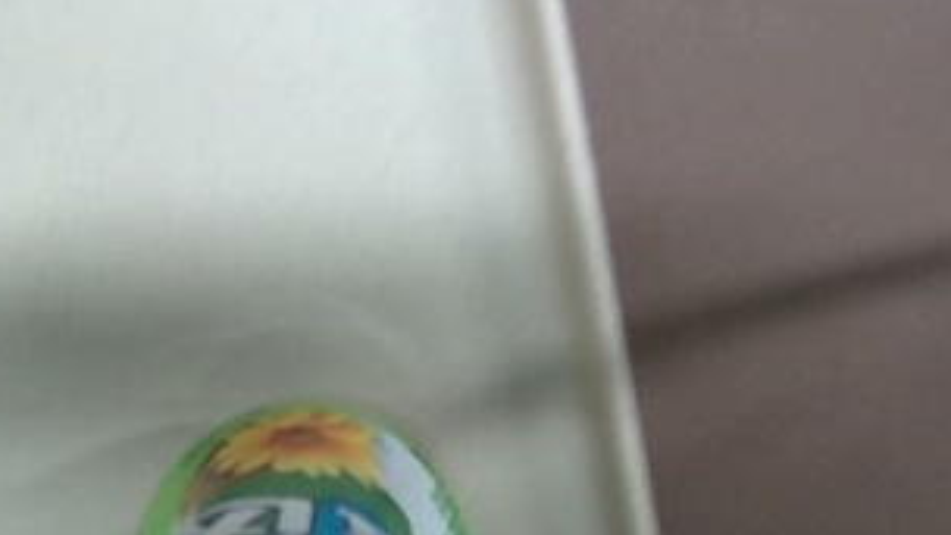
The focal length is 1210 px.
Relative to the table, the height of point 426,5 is 0 millimetres.
